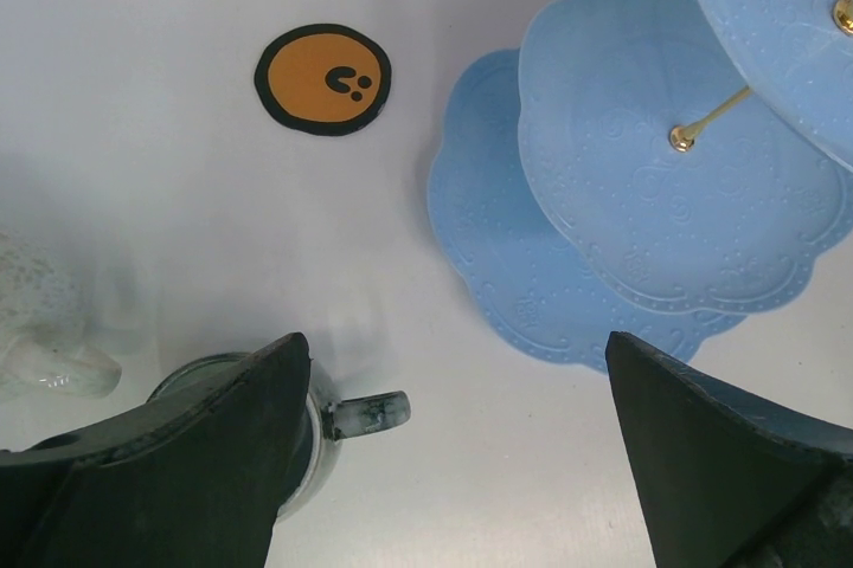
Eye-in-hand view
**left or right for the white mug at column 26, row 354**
Left

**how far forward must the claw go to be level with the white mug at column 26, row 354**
Around 3.8cm

